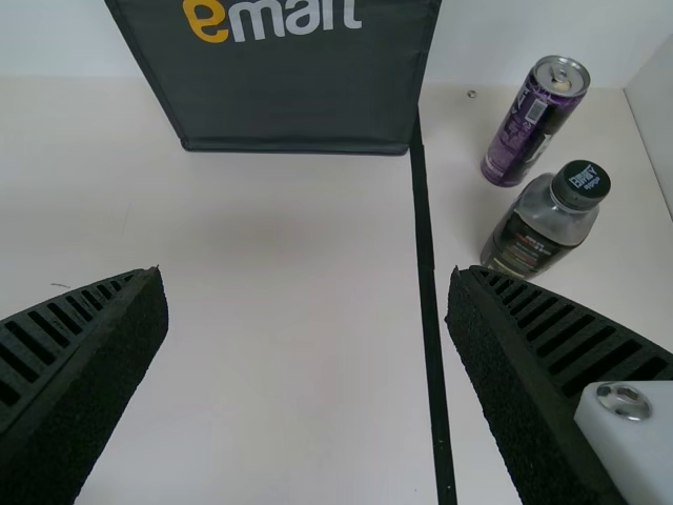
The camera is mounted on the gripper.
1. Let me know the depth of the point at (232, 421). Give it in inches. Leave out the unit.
15.7
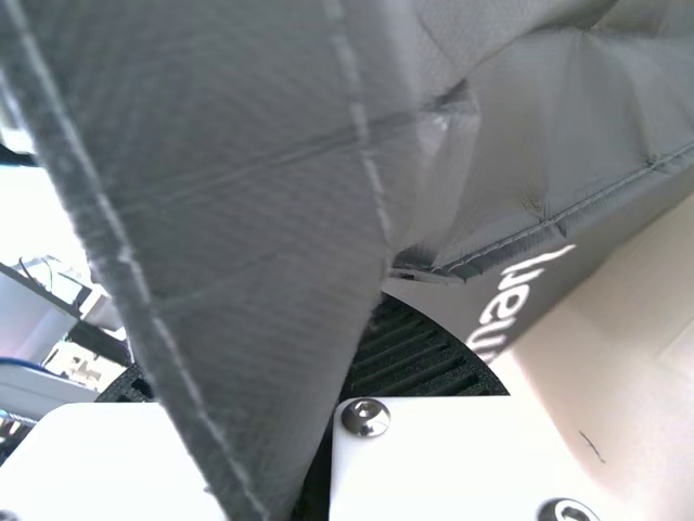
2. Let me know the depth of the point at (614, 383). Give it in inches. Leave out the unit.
11.0
